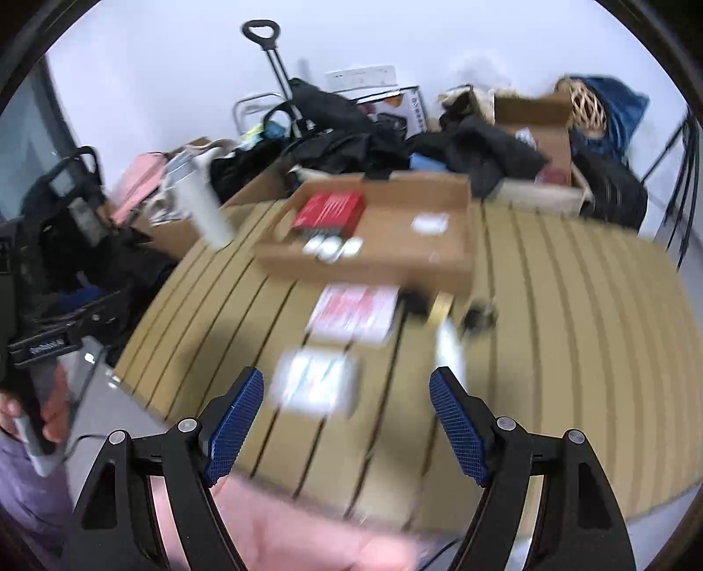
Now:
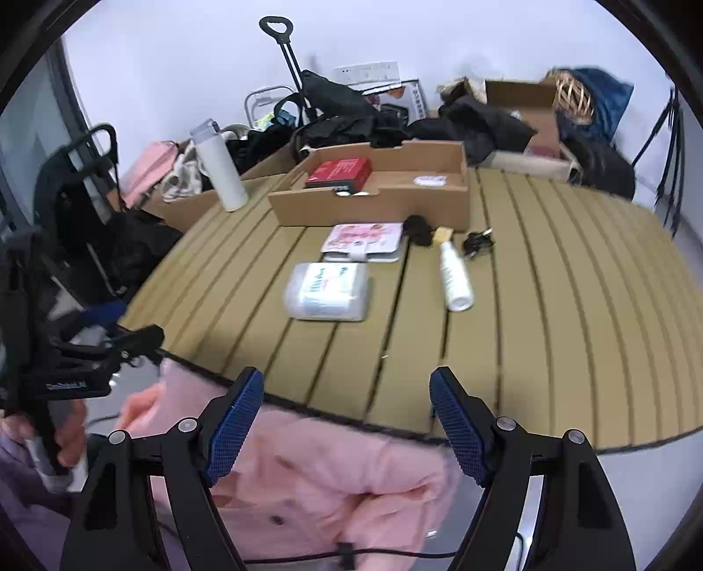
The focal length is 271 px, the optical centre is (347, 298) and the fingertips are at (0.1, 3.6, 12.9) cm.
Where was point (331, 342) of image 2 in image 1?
[319, 436]
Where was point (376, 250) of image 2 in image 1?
[365, 332]
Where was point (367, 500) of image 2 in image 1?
out of view
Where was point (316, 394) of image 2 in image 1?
[306, 484]
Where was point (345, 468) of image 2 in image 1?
[330, 554]
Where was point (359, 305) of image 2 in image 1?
[346, 401]
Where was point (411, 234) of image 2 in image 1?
[406, 307]
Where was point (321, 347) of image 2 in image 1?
[309, 439]
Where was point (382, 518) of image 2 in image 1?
out of view
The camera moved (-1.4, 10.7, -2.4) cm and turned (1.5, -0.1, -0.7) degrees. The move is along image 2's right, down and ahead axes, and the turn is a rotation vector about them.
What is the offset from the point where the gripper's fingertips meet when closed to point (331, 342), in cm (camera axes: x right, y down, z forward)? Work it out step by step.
Same point in image 1: (319, 436)
Lens distortion: too large to triangulate
Estimated depth: about 28.5 cm
Right of the camera: about -1.6 cm
Down from the camera: about 4.8 cm
Offset = (right, down, depth) - fingertips = (-1.6, 4.8, 28.5) - (0.1, 3.6, 12.9) = (-1.7, 1.2, 15.6) cm
If I closed now, would that point be between the fingertips? no
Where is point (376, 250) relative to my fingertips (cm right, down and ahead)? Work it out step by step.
Same point in image 1: (365, 332)
Lens distortion: small
Corrected for the turn = (365, 332) rotated by (-1.5, 0.1, 0.7) degrees = (365, 339)
Parallax in y = 339 - 250 = 89 px
Pixels from centre = 339 - 298 = 41 px
Depth = (focal length * move down - pixels from centre * move ahead) / parallax = (271 * 10.7 - 41 * (-2.4)) / 89 = (2899.7 - (-98.4)) / 89 = 2998.1 / 89 = 33.7 cm
Right of the camera = (x - centre x) * depth / focal length = (376 - 347) * 33.7 / 271 = 3.6 cm
Down from the camera = (y - centre y) * depth / focal length = (250 - 298) * 33.7 / 271 = -6.0 cm
Offset = (right, down, depth) - fingertips = (3.6, -6.0, 33.7) - (0.1, 3.6, 12.9) = (3.5, -9.6, 20.8) cm
If I closed now, would that point be between the fingertips? no
